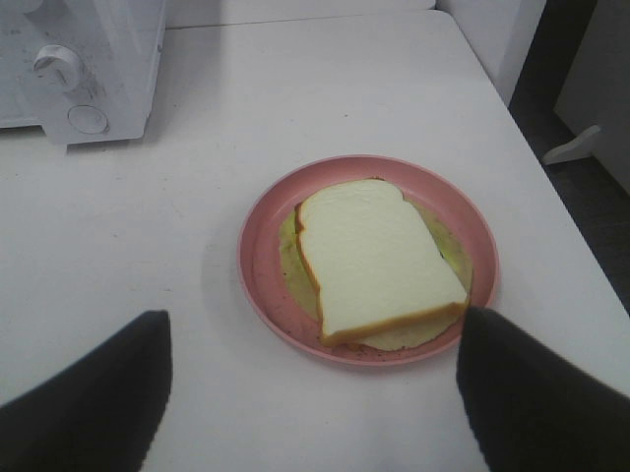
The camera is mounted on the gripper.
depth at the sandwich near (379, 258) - 37 cm
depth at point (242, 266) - 39 cm
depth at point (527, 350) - 9 cm
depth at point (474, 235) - 42 cm
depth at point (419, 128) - 54 cm
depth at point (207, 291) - 41 cm
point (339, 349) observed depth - 36 cm
